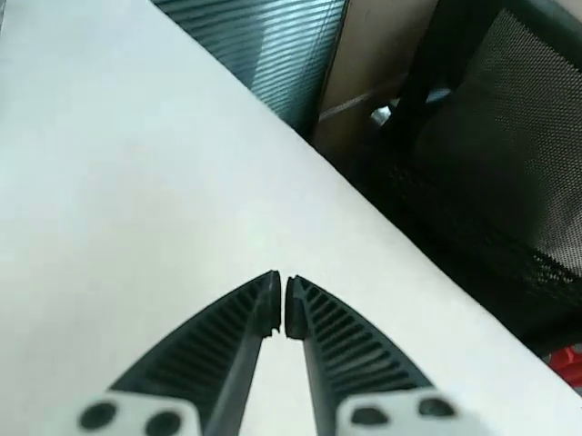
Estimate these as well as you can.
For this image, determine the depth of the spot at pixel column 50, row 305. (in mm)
303 mm from the camera.
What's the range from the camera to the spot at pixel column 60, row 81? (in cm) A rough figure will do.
Roughly 41 cm.
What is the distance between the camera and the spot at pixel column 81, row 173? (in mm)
Depth: 366 mm.
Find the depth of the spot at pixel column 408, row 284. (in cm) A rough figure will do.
About 41 cm.
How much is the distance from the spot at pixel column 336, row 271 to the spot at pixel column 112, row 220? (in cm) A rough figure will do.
approx 21 cm
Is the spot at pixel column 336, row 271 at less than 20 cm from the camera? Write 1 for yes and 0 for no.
0
